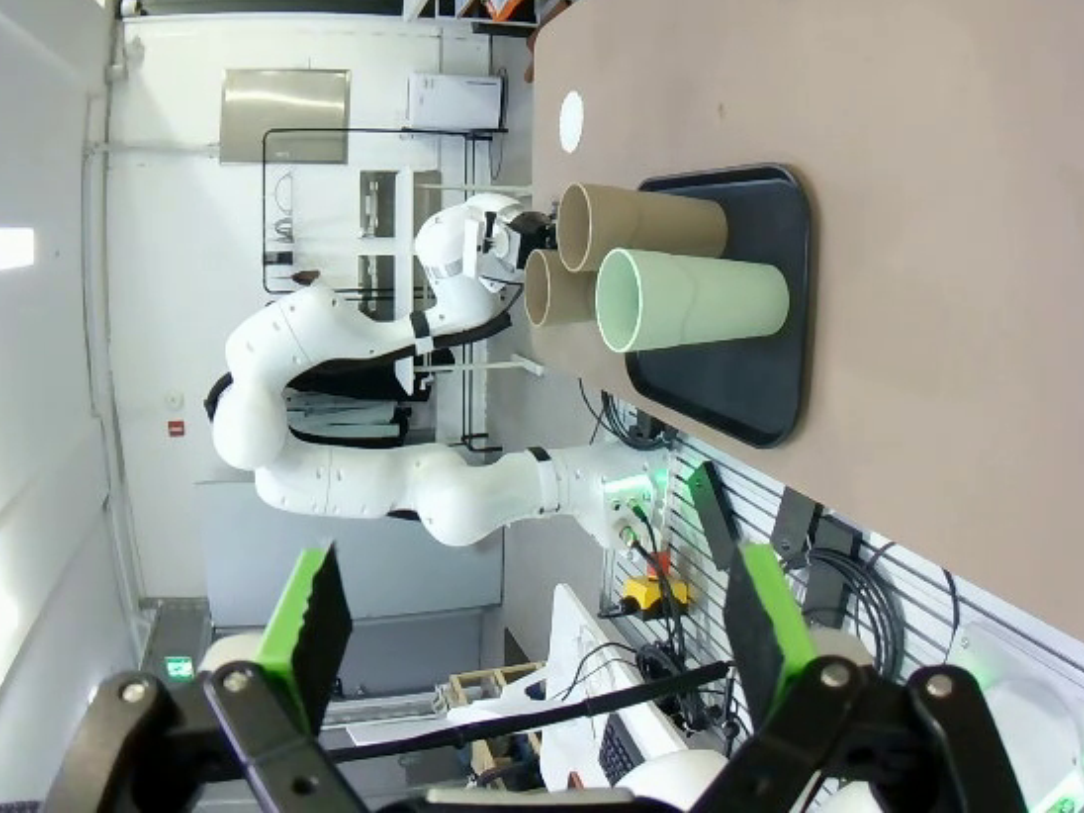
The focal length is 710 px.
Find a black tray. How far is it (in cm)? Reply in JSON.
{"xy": [740, 386], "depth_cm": 68.0}
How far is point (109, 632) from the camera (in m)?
3.684
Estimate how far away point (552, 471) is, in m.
1.116
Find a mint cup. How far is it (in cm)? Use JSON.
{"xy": [657, 299], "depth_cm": 54.9}
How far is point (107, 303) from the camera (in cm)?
408.2
